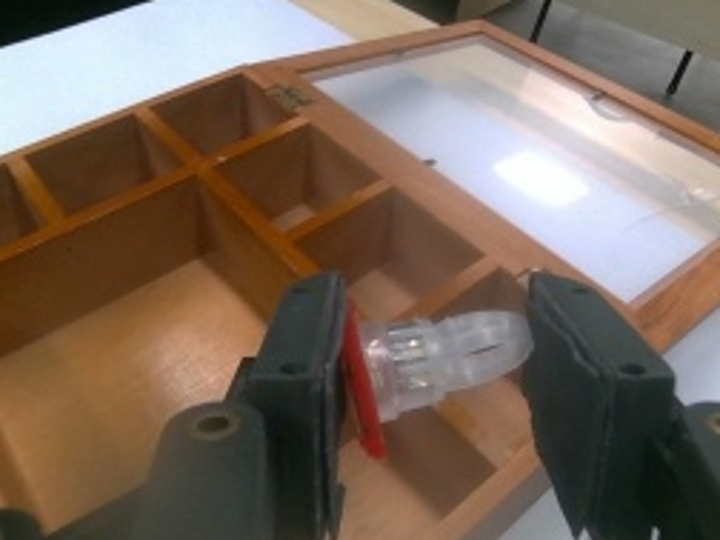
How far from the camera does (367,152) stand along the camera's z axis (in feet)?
0.958

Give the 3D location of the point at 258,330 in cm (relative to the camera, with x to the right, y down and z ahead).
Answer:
(-4.5, 2.7, 28.1)

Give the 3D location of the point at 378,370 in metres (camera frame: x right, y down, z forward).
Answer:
(0.003, 0.014, 0.084)

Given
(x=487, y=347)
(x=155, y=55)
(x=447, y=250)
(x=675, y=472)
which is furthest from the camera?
(x=155, y=55)

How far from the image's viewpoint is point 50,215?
0.263 m

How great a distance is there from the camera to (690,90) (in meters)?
1.666

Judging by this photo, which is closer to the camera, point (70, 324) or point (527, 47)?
point (70, 324)

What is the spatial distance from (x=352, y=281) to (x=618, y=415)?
233mm

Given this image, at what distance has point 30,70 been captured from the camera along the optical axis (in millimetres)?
447

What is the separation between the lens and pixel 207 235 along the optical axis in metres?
0.306

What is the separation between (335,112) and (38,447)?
0.203 meters

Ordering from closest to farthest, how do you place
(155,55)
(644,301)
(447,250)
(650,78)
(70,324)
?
(644,301), (447,250), (70,324), (155,55), (650,78)

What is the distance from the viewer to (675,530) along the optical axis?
63 millimetres

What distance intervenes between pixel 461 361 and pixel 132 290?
0.243 metres

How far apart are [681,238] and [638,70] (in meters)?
1.688

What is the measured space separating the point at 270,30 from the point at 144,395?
0.328 m

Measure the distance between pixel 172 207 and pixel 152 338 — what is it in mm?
60

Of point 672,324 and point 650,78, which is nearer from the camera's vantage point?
point 672,324

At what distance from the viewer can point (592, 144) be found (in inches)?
13.48

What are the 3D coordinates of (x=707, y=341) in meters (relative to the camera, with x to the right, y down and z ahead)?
(0.158, 0.032, 0.275)

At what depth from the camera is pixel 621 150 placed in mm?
338

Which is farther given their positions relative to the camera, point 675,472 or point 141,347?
point 141,347

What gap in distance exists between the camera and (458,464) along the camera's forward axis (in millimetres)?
201
